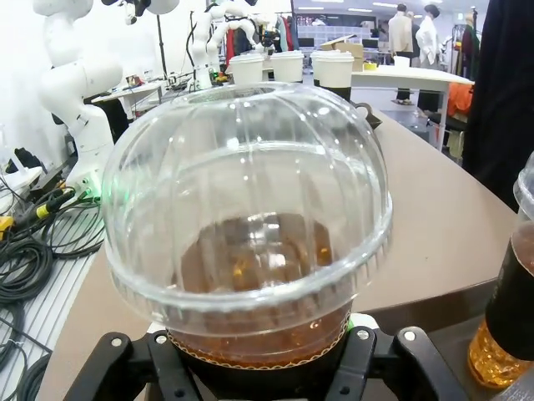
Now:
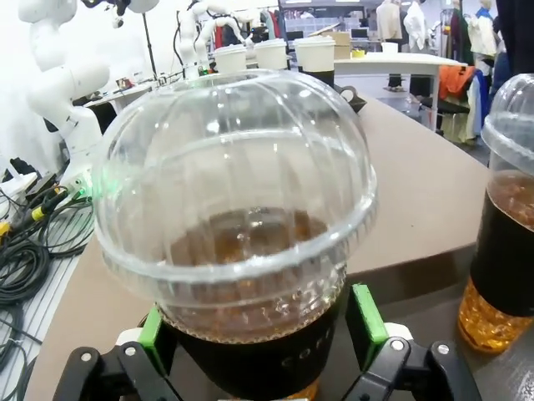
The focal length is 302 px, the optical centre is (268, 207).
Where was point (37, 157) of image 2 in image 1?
[42, 148]
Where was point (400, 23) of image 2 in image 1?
[412, 37]
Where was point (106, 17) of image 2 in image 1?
[120, 14]
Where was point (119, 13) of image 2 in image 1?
[138, 14]
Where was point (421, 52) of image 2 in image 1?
[432, 67]
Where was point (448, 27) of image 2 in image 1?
[459, 43]
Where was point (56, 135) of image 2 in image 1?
[62, 128]
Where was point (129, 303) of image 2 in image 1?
[143, 323]
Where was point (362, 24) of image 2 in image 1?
[373, 35]
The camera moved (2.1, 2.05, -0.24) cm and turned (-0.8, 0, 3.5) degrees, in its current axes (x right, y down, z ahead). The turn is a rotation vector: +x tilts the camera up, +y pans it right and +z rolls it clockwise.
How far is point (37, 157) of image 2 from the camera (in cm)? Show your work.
Match in image 1: (42, 148)
Lens distortion: too large to triangulate
Depth ≈ 267.4 cm
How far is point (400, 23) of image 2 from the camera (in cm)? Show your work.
Match in image 1: (412, 37)
Lens distortion: too large to triangulate
Depth ≈ 402.4 cm
